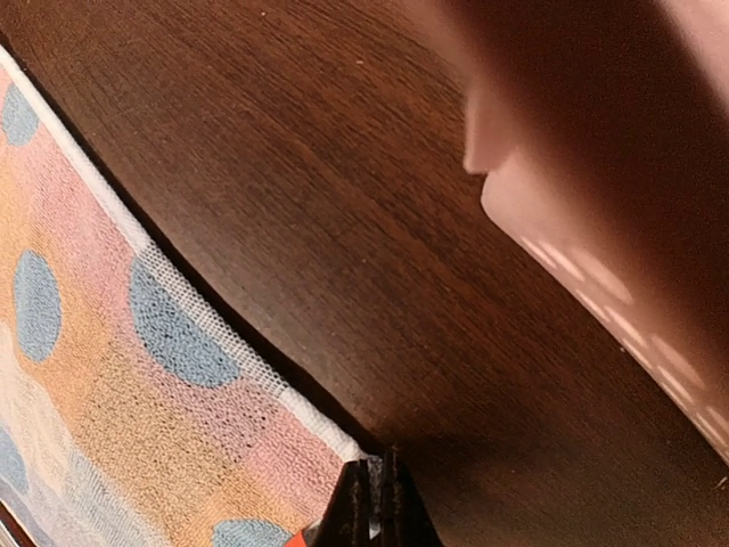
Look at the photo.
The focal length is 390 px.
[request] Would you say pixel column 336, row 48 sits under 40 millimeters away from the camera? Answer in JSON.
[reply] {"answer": false}
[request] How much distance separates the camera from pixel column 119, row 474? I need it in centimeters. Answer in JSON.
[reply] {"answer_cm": 11.9}
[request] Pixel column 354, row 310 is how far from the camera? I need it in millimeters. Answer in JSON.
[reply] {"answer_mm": 95}
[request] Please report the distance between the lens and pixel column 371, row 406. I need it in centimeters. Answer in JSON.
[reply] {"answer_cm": 9.6}
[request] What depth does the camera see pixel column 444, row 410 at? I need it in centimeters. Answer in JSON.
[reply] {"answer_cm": 9.2}
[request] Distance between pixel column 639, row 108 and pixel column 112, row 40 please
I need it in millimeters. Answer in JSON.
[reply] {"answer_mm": 172}
